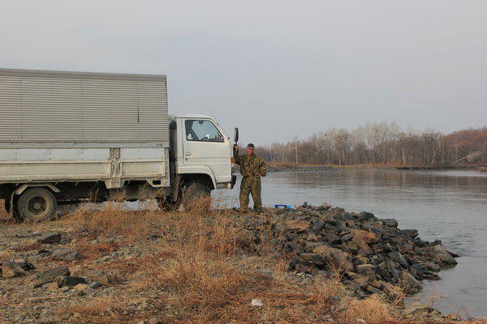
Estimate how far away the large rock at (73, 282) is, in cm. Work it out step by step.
Endpoints: (56, 282), (86, 280)
Physical size ≈ 37.0 cm
Size in pixels = √((86 - 56)² + (282 - 280)²) = 30 px
Focal length ≈ 430 px
Distance from the camera = focal length × physical size / size in pixels = 430 × 37.0 / 30 = 530.3 cm
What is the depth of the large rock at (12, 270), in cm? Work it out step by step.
Endpoints: (0, 272), (25, 271)
Physical size ≈ 34.3 cm
Size in pixels = √((25 - 0)² + (272 - 271)²) = 25 px
Distance from the camera = focal length × physical size / size in pixels = 430 × 34.3 / 25 = 590.0 cm
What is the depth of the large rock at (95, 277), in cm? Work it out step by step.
Endpoints: (85, 273), (108, 280)
Physical size ≈ 32.0 cm
Size in pixels = √((108 - 85)² + (280 - 273)²) = 24 px
Distance from the camera = focal length × physical size / size in pixels = 430 × 32.0 / 24 = 573.3 cm
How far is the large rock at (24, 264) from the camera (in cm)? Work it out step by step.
Endpoints: (13, 261), (35, 268)
Physical size ≈ 32.7 cm
Size in pixels = √((35 - 13)² + (268 - 261)²) = 23 px
Distance from the camera = focal length × physical size / size in pixels = 430 × 32.7 / 23 = 611.3 cm
